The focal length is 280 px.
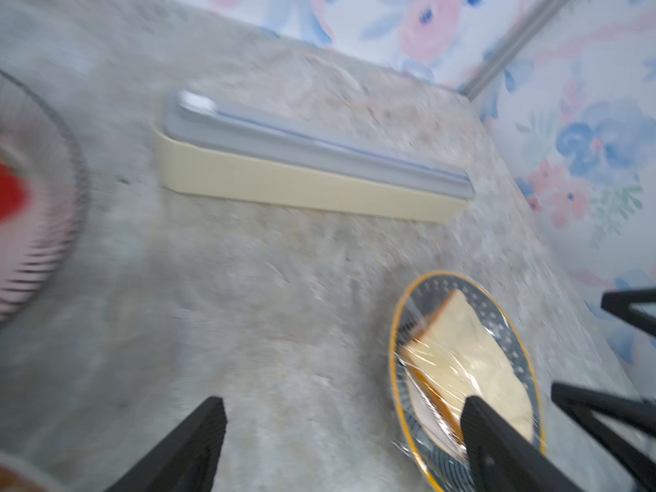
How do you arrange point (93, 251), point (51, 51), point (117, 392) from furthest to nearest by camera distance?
1. point (51, 51)
2. point (93, 251)
3. point (117, 392)

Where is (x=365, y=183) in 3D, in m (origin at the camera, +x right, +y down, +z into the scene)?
(0.038, -0.059, 0.274)

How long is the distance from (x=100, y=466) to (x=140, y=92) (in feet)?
0.895

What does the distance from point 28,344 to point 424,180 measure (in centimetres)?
34.0

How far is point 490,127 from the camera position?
0.671m

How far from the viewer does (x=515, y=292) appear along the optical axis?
16.19 inches

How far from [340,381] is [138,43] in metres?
0.361

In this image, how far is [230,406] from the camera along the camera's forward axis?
0.194 metres

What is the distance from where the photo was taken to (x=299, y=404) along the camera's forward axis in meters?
0.213

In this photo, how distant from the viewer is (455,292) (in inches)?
11.49

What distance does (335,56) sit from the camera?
453mm

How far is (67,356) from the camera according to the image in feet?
0.563

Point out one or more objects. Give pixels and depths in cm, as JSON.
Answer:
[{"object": "plate", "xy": [511, 340], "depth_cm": 31.0}]

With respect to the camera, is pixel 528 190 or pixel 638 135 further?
pixel 528 190

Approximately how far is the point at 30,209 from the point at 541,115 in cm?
80.9

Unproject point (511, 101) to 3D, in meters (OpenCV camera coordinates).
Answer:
(0.432, -0.319, 0.627)

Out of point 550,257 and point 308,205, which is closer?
point 308,205

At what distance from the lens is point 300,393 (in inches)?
8.53
